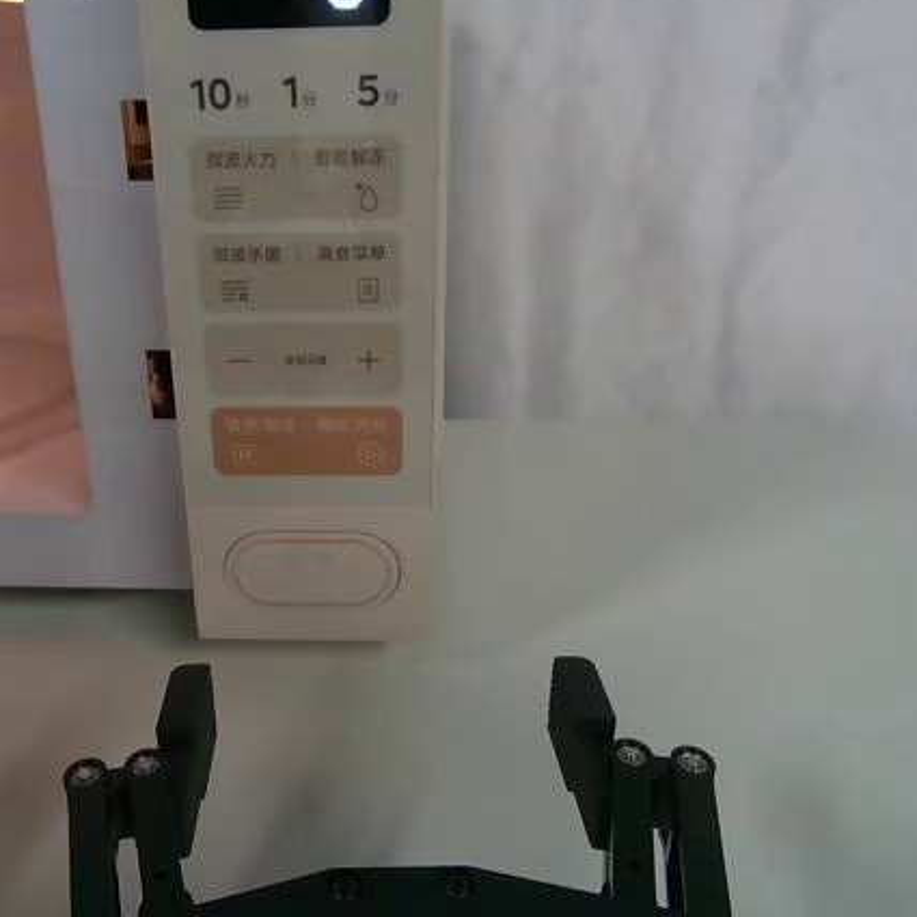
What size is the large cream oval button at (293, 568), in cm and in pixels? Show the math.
True size ~ 5.7 cm
Edges: (225, 568), (398, 568)
Apparent size = 398 - 225 = 173 px
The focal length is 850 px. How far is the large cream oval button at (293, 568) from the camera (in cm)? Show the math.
Distance from the camera = focal length * true size / apparent size = 850 * 5.7 / 173 = 28.0 cm
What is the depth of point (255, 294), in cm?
24.8
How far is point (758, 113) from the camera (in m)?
0.511
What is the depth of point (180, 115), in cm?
23.1
